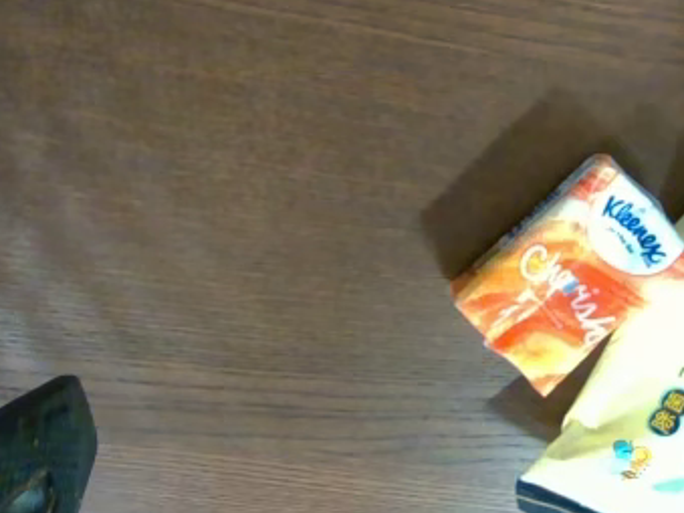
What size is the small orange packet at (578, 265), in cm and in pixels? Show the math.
Actual size ≈ 7.7 cm
Edge pixels: (486, 342), (656, 202)
Size in pixels = √((656 − 486)² + (342 − 202)²) = 220 px
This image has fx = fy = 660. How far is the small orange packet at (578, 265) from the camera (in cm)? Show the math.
Depth = focal length × actual size ÷ size in pixels = 660 × 7.7 ÷ 220 = 23.1 cm
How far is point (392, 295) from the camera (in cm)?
25.8
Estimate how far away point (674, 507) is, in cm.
24.9
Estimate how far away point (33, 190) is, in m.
0.243
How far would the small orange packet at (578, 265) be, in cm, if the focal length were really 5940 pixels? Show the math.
Depth = focal length × actual size ÷ size in pixels = 5940 × 7.7 ÷ 220 = 207.9 cm
